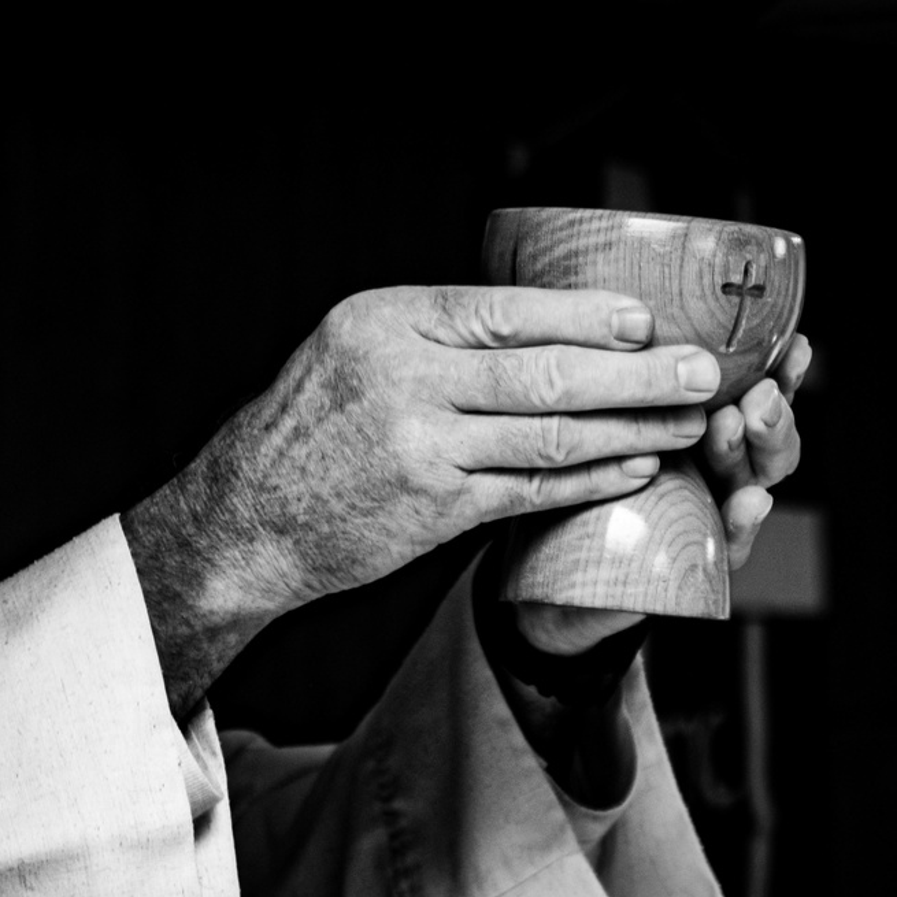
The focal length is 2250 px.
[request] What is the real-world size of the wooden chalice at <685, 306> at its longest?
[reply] That's around 14.0 cm.
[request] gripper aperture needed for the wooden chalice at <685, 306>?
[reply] Maybe 9.7 cm.
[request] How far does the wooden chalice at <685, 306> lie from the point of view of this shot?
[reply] That's 77.6 cm.
